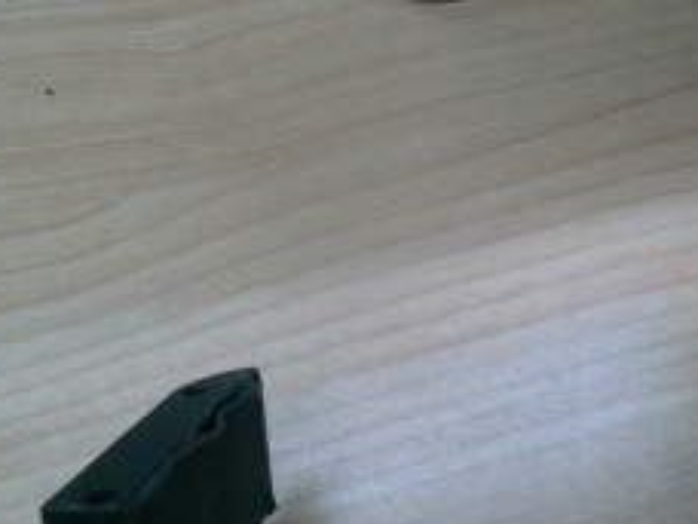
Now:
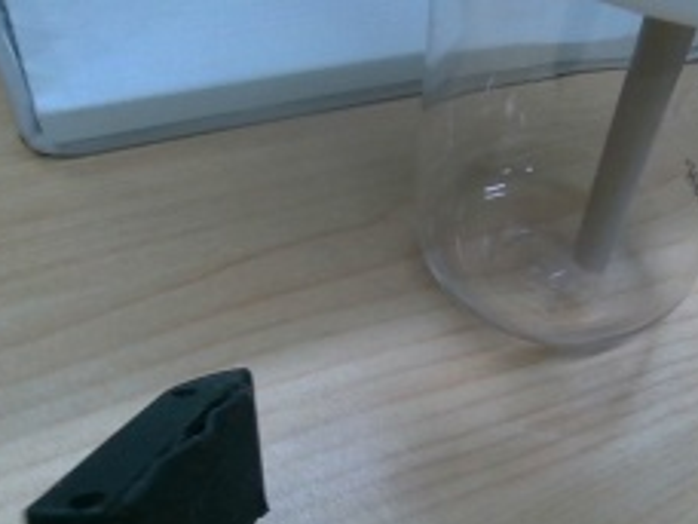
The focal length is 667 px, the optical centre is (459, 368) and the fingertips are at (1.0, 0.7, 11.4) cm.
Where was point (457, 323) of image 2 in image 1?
out of view
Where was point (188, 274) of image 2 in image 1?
[581, 113]
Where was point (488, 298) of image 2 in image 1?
out of view
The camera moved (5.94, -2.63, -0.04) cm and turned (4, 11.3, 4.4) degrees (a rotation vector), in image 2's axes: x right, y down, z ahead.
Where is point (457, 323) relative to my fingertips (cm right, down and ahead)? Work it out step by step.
Same point in image 1: out of view, so can't triangulate
Depth ≈ 16.5 cm
Right of the camera = (x - centre x) · depth / focal length = (457 - 459) · 16.5 / 667 = 0.0 cm
Down from the camera = (y - centre y) · depth / focal length = (323 - 368) · 16.5 / 667 = -1.1 cm
Offset = (right, down, depth) - fingertips = (0.0, -1.1, 16.5) - (1.0, 0.7, 11.4) = (-1.0, -1.8, 5.1) cm
Between the fingers? no
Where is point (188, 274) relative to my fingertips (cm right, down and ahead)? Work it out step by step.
Same point in image 1: (581, 113)
Lens distortion: small
With the camera's turn undone = (581, 113) rotated by (-4, -11.3, -4.4) degrees = (430, 165)
Disparity in x = 430 - 188 = 242 px
Pixels from centre = 430 - 459 = -29 px
Depth = (focal length · move right - pixels from centre · move ahead) / disparity = (667 · 5.94 - (-29) · (-0.04)) / 242 = (3961.98 - 1.16) / 242 = 3960.82 / 242 = 16.4 cm
Right of the camera = (x - centre x) · depth / focal length = (188 - 459) · 16.4 / 667 = -6.7 cm
Down from the camera = (y - centre y) · depth / focal length = (274 - 368) · 16.4 / 667 = -2.3 cm
Offset = (right, down, depth) - fingertips = (-6.7, -2.3, 16.4) - (1.0, 0.7, 11.4) = (-7.7, -3.0, 5.0) cm
Between the fingers? no
